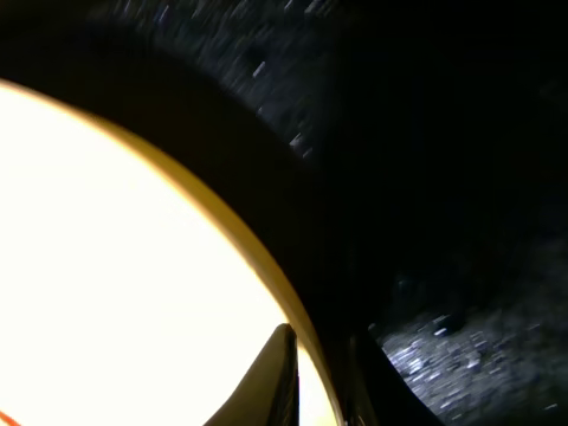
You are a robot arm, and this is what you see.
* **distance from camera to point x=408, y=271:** 8.8 centimetres
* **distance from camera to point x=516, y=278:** 8.1 centimetres
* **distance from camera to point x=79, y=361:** 12.7 centimetres
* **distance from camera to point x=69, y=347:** 12.5 centimetres
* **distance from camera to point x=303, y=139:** 8.4 centimetres
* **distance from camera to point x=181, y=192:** 9.3 centimetres
